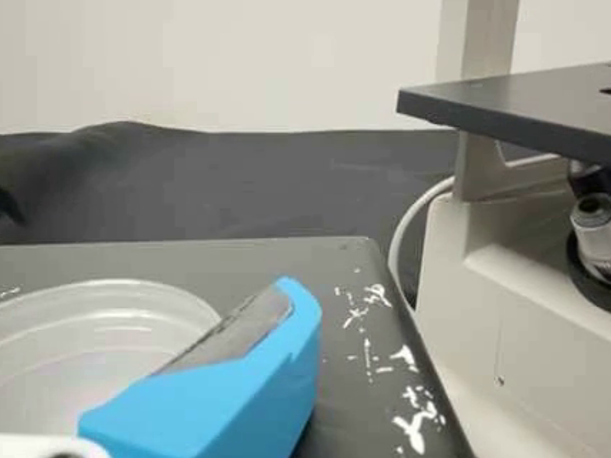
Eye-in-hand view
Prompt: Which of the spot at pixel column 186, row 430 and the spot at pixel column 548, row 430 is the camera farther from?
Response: spot at pixel column 548, row 430

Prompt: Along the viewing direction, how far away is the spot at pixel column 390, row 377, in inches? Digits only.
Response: 6.0

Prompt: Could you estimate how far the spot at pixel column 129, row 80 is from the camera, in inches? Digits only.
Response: 33.1

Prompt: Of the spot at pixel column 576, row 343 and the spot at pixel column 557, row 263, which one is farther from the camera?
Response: spot at pixel column 557, row 263

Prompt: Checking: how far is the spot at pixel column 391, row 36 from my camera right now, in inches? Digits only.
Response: 31.7

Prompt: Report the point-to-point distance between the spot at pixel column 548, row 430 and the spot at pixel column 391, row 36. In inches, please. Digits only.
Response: 24.3

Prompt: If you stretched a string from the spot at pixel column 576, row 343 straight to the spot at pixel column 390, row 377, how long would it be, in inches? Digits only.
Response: 5.9

